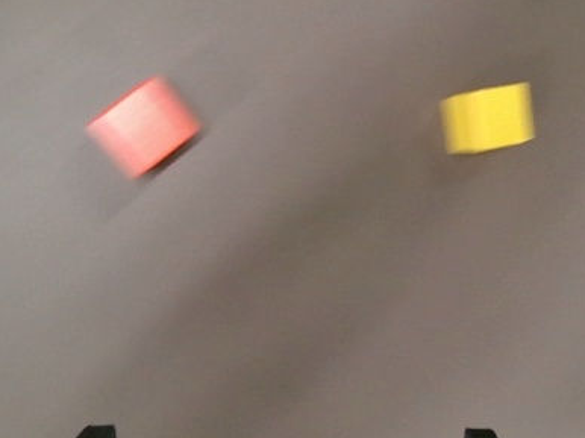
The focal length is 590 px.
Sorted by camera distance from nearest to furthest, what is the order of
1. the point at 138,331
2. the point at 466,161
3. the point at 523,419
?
1. the point at 138,331
2. the point at 466,161
3. the point at 523,419

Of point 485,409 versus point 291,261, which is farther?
point 485,409

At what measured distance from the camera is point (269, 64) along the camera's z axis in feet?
1.585

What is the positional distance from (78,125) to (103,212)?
6.9cm

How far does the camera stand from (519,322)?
56.0cm

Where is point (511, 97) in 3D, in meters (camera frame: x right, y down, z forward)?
(0.190, -0.105, 0.498)

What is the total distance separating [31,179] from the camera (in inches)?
17.72

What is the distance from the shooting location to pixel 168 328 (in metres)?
0.483

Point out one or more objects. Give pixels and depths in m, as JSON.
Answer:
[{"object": "yellow cube", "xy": [487, 120], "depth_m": 0.497}, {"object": "orange cube", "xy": [143, 126], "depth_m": 0.422}]

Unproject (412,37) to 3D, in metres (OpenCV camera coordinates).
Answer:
(0.106, -0.160, 0.510)

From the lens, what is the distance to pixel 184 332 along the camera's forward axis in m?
0.485

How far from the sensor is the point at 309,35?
48.9 centimetres

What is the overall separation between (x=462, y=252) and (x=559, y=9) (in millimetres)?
250

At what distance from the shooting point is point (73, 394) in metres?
0.470

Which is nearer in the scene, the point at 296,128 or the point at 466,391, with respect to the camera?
the point at 296,128

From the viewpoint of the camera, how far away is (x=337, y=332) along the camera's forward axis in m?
0.516

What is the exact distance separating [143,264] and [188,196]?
6.5 centimetres

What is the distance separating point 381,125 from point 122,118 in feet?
0.711
